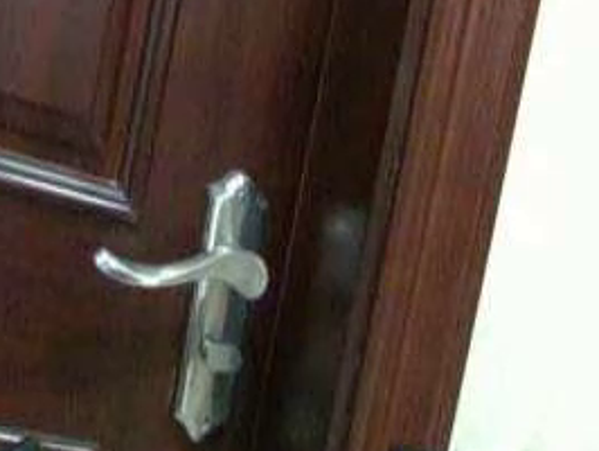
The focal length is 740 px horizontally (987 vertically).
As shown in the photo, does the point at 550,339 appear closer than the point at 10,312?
No

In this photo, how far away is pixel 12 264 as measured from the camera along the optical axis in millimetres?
488

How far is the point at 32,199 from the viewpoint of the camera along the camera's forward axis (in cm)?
49.2

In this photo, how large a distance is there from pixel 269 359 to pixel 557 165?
231 millimetres

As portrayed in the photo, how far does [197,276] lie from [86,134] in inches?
4.36

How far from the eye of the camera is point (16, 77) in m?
0.476

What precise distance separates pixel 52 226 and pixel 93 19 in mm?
113

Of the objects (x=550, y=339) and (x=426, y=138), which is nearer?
(x=426, y=138)

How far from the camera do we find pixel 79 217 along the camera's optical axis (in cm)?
50.6

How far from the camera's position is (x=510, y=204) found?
1.759 ft

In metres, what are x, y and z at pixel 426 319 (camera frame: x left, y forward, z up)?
(-0.077, 0.482, -0.045)

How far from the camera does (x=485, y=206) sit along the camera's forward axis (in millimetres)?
486

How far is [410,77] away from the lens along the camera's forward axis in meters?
0.477

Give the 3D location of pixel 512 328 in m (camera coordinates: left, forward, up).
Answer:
(-0.146, 0.548, -0.054)

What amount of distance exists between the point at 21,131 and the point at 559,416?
0.419 meters

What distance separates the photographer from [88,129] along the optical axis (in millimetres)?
501

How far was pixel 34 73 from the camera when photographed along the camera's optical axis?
0.481 meters

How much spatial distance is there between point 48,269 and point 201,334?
0.117 meters

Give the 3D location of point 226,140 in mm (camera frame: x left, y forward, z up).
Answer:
(56, 543, 47)

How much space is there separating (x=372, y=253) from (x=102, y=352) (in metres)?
0.200
